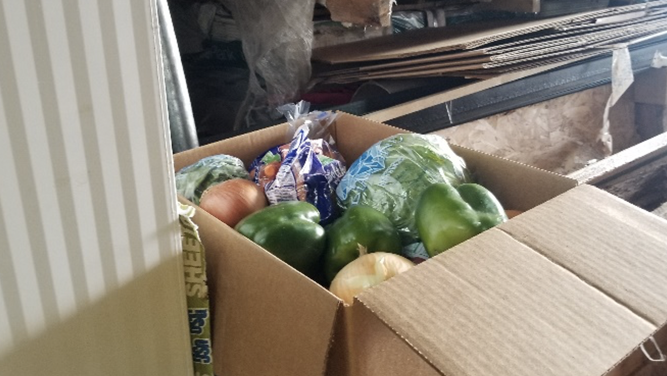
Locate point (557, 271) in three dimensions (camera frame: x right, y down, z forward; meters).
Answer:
(0.23, 0.09, 0.61)

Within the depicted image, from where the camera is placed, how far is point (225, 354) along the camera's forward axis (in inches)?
28.6

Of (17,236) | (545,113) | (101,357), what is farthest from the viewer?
(545,113)

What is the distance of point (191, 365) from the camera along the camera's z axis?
72 centimetres

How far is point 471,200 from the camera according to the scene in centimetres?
76

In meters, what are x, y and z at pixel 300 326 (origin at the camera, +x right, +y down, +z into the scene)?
(-0.03, 0.14, 0.60)

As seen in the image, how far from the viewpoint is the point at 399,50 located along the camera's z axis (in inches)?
59.5

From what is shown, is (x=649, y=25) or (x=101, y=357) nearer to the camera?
(x=101, y=357)

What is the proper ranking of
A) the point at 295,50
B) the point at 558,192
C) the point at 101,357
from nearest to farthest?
the point at 101,357
the point at 558,192
the point at 295,50

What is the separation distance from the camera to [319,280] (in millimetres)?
804

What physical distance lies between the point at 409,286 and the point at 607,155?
1735 mm

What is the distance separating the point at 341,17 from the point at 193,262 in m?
0.86

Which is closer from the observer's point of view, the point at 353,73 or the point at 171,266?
the point at 171,266

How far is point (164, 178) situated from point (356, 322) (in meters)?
0.24

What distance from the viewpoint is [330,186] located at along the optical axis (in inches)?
37.2

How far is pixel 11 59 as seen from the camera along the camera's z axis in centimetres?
48

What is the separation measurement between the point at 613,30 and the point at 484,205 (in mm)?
1361

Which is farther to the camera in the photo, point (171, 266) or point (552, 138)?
point (552, 138)

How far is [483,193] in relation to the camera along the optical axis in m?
0.77

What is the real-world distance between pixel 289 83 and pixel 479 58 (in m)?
0.48

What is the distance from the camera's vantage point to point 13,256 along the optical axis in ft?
1.74

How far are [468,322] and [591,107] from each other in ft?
5.52

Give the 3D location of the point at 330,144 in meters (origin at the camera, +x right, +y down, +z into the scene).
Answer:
(-0.01, -0.08, 1.10)
